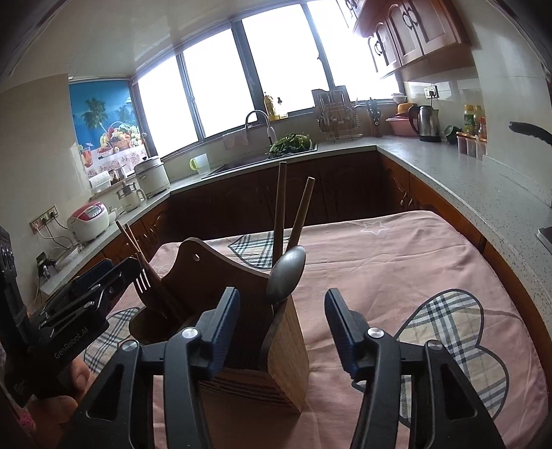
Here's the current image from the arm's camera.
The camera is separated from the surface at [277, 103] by 158.9 centimetres.
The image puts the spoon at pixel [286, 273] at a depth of 11.1 centimetres.
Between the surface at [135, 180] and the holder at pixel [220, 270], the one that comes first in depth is the holder at pixel [220, 270].
